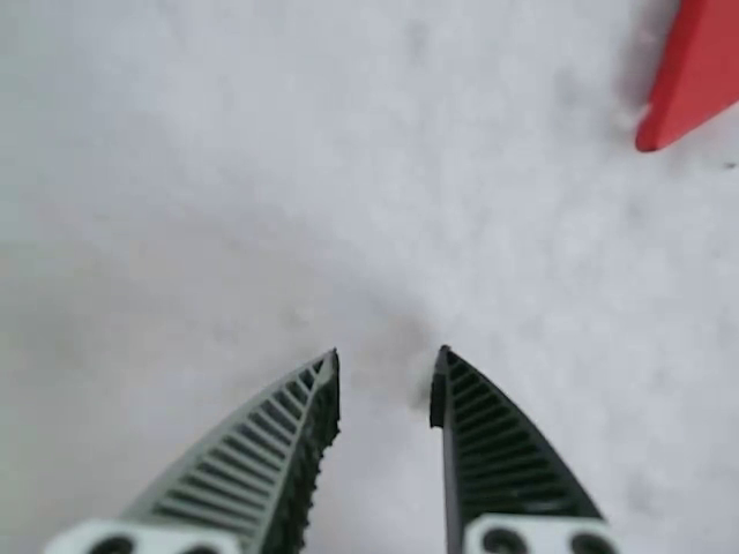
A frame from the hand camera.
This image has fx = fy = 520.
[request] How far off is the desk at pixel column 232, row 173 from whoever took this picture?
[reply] About 112 millimeters
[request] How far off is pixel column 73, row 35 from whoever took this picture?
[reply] About 105 millimeters
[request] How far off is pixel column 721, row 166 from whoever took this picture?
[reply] About 107 millimeters
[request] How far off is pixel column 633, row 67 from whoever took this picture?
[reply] About 102 millimeters
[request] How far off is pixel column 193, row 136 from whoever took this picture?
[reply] About 110 millimeters
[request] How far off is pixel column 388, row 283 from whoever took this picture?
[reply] About 119 millimeters
